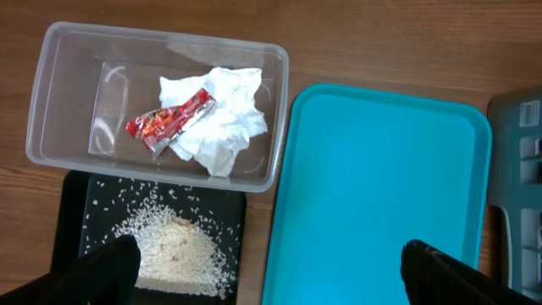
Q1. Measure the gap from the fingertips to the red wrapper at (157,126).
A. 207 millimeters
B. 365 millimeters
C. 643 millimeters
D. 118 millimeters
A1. B. 365 millimeters

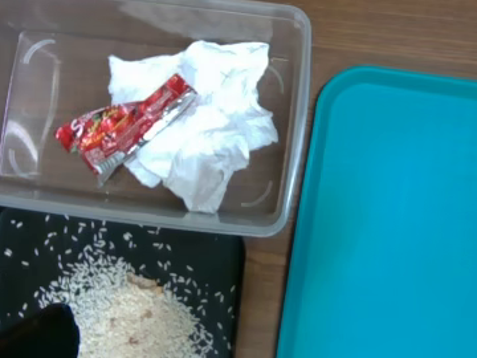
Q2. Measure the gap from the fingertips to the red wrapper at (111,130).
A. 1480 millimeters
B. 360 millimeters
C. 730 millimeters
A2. B. 360 millimeters

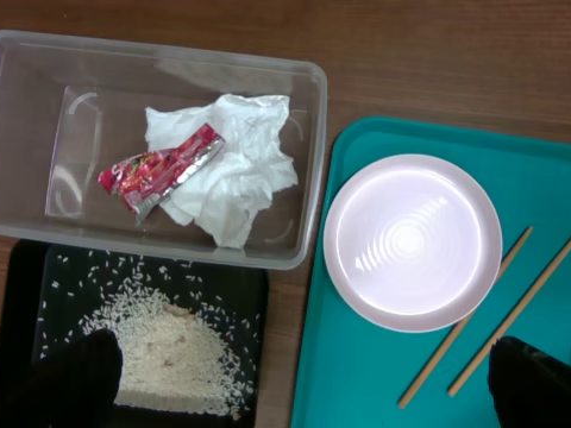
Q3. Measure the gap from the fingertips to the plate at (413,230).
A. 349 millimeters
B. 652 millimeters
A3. A. 349 millimeters

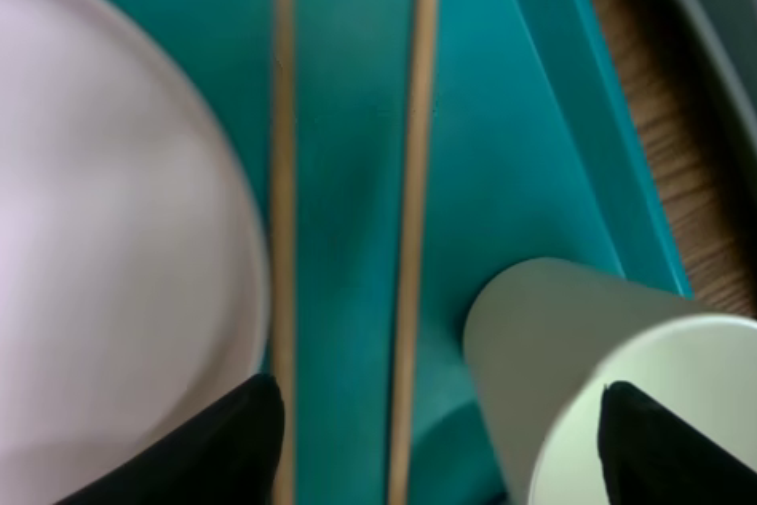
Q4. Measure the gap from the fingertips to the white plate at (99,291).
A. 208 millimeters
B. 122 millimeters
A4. B. 122 millimeters

